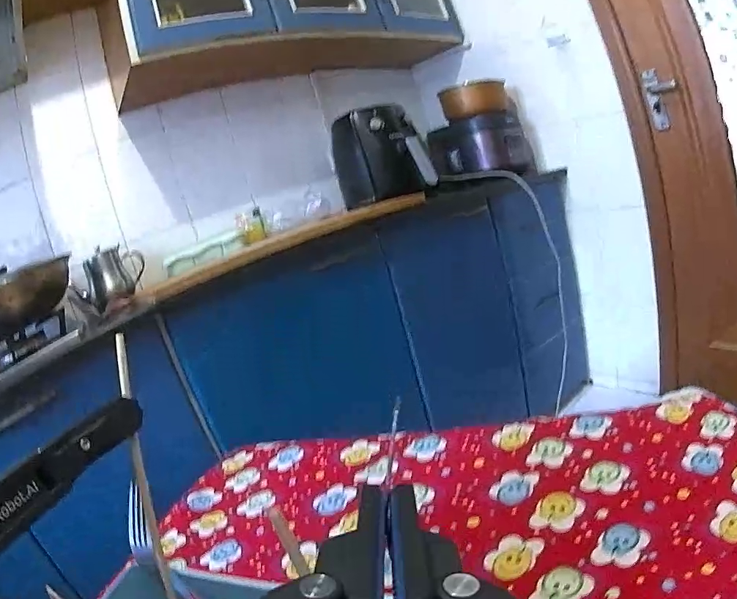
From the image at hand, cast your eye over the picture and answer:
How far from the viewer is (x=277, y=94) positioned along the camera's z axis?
132.7 centimetres

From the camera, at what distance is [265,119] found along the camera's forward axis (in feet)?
4.295

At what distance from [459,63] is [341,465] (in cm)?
151.2

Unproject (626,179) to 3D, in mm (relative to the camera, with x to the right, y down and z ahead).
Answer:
(766, -399, 1172)

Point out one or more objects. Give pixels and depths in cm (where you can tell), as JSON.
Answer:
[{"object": "metal fork", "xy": [394, 439]}, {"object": "holder", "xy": [206, 596], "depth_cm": 17.6}, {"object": "red flower-print cloth", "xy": [636, 534], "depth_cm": 22.5}]

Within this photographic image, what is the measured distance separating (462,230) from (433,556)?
3.428 feet

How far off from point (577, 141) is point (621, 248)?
14.46 inches

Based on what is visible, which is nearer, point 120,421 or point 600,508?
point 120,421

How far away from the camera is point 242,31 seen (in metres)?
0.940

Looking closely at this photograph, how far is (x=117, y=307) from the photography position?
955mm

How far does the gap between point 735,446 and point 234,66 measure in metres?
1.310

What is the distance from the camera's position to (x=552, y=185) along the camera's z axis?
4.320 feet

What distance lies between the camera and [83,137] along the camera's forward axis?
0.998 meters

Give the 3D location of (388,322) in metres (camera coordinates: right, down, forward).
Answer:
(0.042, 0.048, 0.948)

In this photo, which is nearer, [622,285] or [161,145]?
[161,145]

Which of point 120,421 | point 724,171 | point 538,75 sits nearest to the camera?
point 120,421

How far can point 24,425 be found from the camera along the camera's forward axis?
0.530 meters

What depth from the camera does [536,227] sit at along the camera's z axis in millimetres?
1263
